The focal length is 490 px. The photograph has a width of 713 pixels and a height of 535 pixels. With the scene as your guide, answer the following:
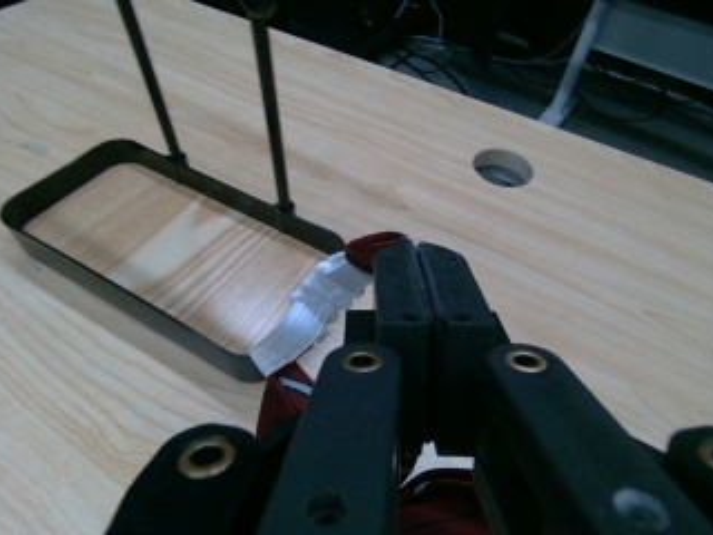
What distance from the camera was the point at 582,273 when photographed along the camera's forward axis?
1.062 ft

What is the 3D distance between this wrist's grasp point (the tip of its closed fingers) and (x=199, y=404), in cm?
18.3

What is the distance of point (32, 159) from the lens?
0.376 meters

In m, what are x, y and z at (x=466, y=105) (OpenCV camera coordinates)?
(0.105, -0.153, 0.452)

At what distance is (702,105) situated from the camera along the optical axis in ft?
5.600

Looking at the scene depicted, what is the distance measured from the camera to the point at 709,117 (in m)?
1.685

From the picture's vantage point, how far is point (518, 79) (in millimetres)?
1758

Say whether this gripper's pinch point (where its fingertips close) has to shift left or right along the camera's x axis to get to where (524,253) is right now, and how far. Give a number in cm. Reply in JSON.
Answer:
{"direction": "right", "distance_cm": 10.4}

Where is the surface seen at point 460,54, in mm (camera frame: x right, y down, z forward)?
(400, -819, 1842)

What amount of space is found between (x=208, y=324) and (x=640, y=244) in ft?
0.992

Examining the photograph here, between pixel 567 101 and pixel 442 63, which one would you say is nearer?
pixel 567 101

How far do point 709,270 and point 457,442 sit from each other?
1.114 ft

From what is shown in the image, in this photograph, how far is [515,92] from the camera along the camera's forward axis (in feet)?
5.567

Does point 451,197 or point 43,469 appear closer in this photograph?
point 43,469

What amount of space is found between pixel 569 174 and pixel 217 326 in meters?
0.300

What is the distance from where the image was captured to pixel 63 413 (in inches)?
9.79

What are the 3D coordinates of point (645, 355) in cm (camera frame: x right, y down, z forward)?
(17.4, 5.3, 28.3)

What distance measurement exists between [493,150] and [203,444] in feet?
1.295

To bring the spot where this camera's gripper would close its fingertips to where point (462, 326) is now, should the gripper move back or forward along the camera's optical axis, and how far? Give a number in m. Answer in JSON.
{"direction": "back", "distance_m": 0.033}

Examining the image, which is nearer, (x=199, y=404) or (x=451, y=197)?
(x=199, y=404)

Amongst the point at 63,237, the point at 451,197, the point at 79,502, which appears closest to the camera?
the point at 79,502

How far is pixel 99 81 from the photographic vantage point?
449 millimetres

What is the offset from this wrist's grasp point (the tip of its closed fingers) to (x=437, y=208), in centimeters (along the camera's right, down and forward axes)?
(4.7, -5.0, 24.7)

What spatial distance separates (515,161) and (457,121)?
0.215 feet

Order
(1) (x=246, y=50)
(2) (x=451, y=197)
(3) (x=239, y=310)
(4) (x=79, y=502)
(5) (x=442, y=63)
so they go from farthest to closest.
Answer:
(5) (x=442, y=63) > (1) (x=246, y=50) > (2) (x=451, y=197) > (3) (x=239, y=310) > (4) (x=79, y=502)

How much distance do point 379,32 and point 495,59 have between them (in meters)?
0.480

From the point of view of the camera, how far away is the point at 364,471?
5.2 cm
